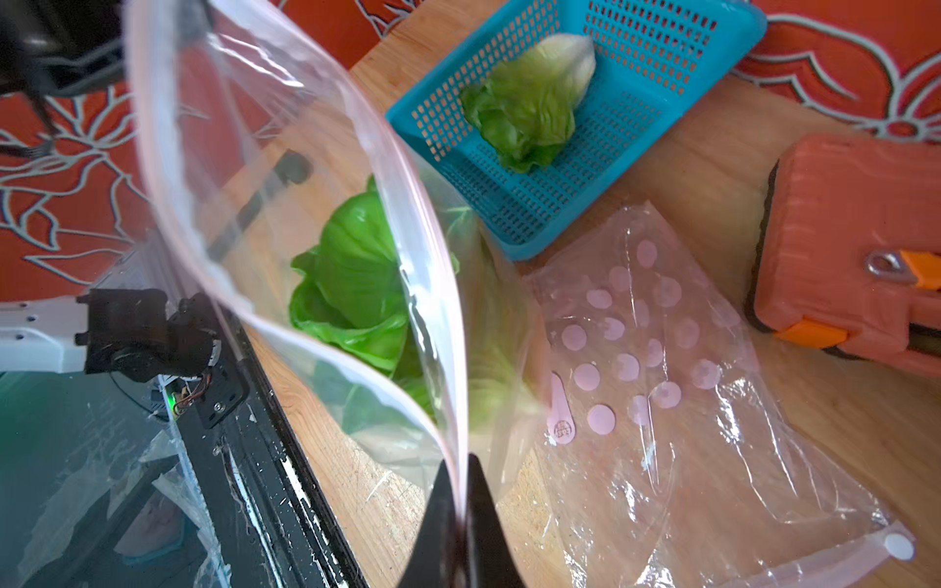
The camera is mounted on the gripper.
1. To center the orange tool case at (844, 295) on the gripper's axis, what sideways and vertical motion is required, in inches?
Right by 12.6 inches / down by 1.6 inches
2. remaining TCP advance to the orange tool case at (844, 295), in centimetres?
18.4 centimetres
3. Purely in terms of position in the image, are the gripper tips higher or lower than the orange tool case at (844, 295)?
Lower
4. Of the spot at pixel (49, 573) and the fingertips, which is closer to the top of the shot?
The fingertips
